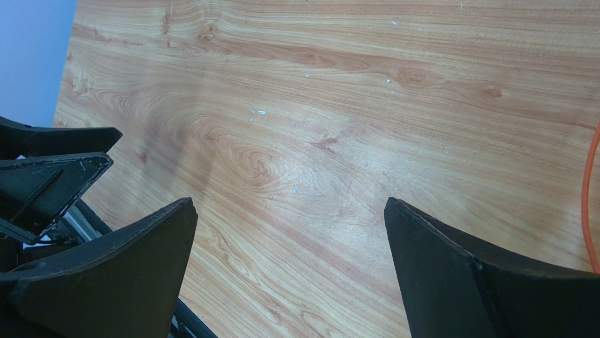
> farther from camera: pixel [1, 46] or pixel [36, 187]?
pixel [1, 46]
> Which is farther away in this picture, pixel [522, 148] or pixel [352, 114]?
pixel [352, 114]
> How much farther off is pixel [154, 125] than pixel [411, 253] in cm?
27.4
> What depth does the camera see pixel [455, 223] at in cm?
19.4
